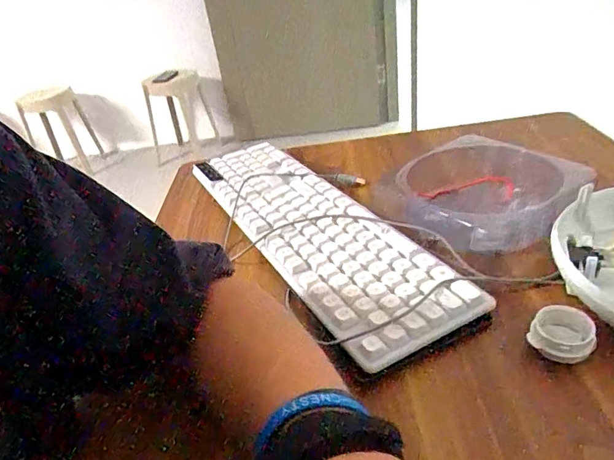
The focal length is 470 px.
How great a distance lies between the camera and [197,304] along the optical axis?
281 mm

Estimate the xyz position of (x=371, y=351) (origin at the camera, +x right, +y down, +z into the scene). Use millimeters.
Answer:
(46, 87, 335)

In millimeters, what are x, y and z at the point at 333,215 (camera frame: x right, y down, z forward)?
(27, -15, 488)

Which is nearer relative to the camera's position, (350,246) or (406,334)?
(406,334)

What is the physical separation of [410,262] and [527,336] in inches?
4.30

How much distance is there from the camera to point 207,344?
0.901 ft

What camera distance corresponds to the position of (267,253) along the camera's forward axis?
0.464 meters

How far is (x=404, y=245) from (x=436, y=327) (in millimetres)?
100

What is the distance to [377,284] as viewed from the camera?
0.391 m

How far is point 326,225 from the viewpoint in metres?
0.478

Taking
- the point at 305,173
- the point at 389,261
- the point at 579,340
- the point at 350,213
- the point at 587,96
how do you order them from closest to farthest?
the point at 579,340
the point at 389,261
the point at 350,213
the point at 305,173
the point at 587,96

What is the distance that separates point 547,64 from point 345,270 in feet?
1.248

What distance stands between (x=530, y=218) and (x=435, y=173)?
148mm

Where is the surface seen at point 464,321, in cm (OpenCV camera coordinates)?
(12.1, 7.1, 35.9)

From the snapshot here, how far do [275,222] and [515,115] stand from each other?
1.426ft

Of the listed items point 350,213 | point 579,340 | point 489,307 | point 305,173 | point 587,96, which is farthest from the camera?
point 587,96

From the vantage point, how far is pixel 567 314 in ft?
1.119

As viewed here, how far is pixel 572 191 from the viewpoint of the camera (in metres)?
0.426

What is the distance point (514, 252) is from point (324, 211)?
0.192 metres

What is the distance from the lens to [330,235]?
0.465 m

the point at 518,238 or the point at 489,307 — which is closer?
the point at 489,307

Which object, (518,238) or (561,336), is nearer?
(561,336)

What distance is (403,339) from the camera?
1.131 ft
